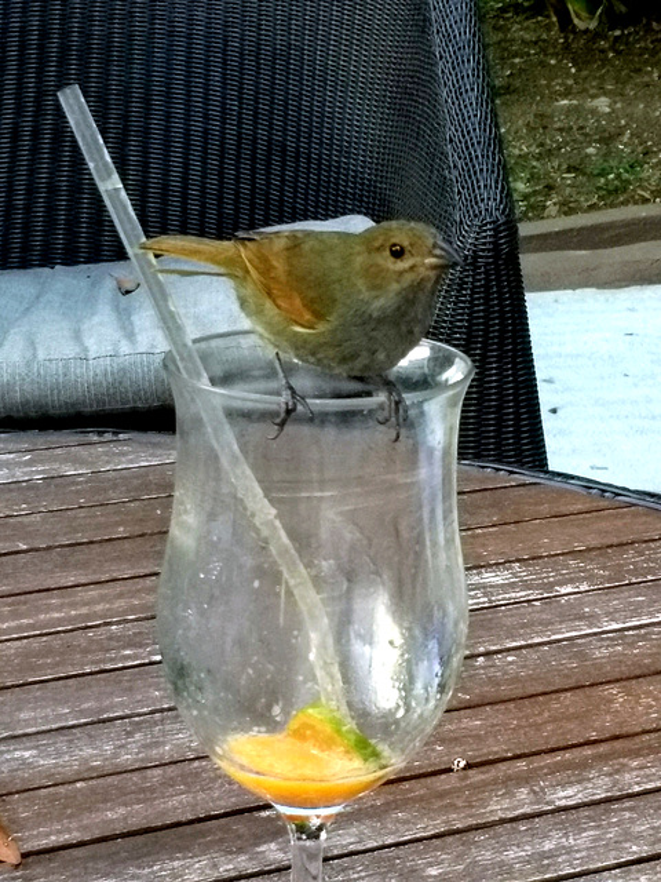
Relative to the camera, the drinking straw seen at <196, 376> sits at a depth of 53.7 centimeters.
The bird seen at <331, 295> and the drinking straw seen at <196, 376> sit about 17.8 centimeters from each other.
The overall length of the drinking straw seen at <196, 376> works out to 16.9 centimeters.
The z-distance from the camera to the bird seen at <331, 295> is 70.9 centimeters.
